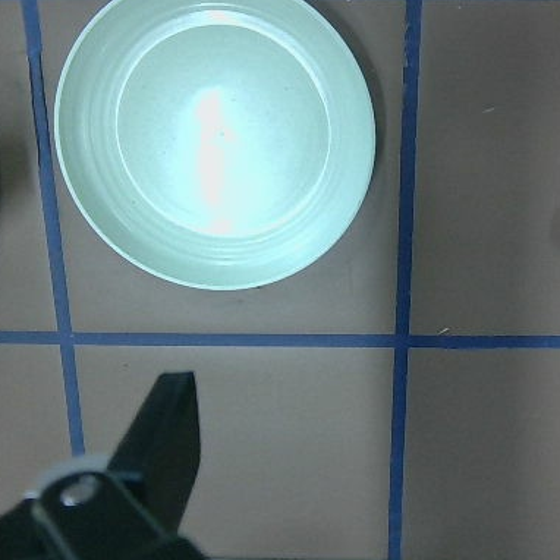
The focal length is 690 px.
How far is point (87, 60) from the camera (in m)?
0.414
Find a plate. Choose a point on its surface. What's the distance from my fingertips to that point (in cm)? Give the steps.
Where the fingertips would meet: pixel (402, 384), depth ≈ 15.9 cm
Plate: pixel (216, 113), depth ≈ 43.7 cm
Ahead = object depth - fingertip depth = 43.7 - 15.9 = 27.8 cm
Right of the fingertips ≈ -9.9 cm
Down from the fingertips ≈ -10.5 cm
Total distance = √(ahead² + right² + down²) = √(27.8² + (-9.9)² + (-10.5)²) = 31.3 cm
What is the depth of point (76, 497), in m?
0.097
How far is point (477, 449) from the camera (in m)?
0.513
